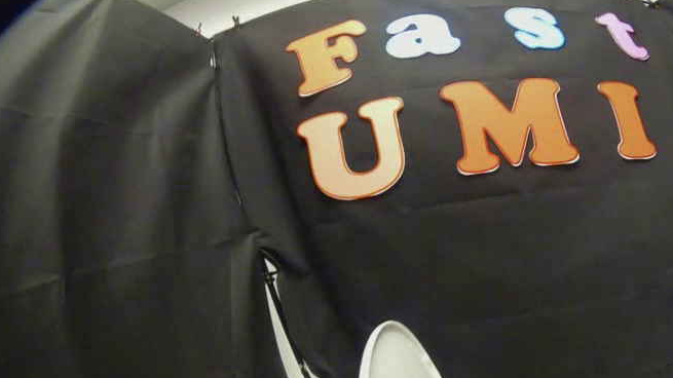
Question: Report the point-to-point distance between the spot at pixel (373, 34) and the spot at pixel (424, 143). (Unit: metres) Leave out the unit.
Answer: 0.524

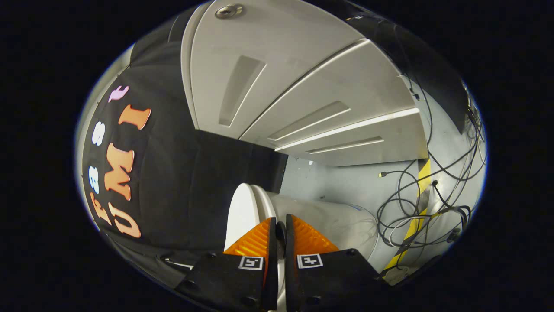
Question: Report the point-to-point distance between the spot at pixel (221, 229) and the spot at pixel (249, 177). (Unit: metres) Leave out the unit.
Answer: 0.602

